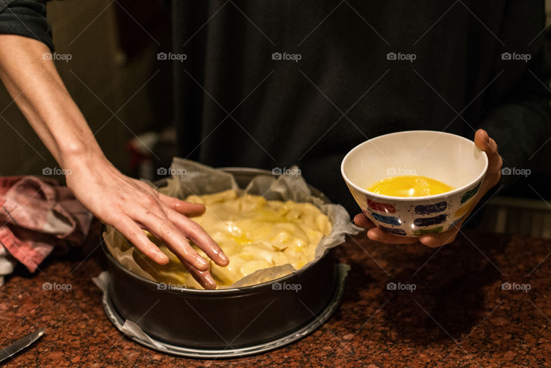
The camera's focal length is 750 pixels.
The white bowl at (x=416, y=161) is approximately 14 centimeters in width.
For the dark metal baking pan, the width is 23 centimeters.
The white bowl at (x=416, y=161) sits 78 centimeters from the camera.
